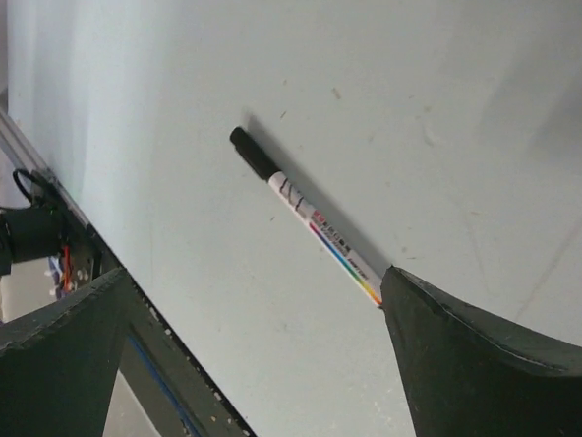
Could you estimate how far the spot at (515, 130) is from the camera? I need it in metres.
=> 0.167 m
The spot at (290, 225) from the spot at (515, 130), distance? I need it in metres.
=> 0.127 m
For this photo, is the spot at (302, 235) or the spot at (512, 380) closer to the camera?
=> the spot at (512, 380)
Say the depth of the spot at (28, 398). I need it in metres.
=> 0.077 m
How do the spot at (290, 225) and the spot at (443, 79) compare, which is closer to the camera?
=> the spot at (443, 79)
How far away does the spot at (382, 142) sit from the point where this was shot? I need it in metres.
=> 0.205 m
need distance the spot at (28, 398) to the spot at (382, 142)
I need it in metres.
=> 0.174 m
